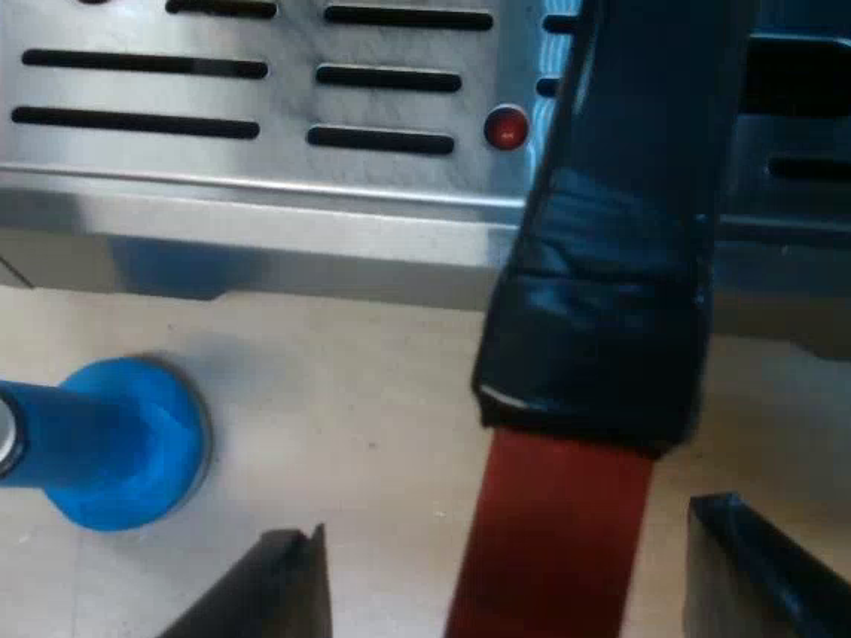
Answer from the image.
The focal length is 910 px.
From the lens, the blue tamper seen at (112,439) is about 0.243m away.
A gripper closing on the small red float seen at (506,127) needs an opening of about 0.011m.
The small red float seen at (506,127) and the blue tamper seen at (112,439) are 0.132m apart.
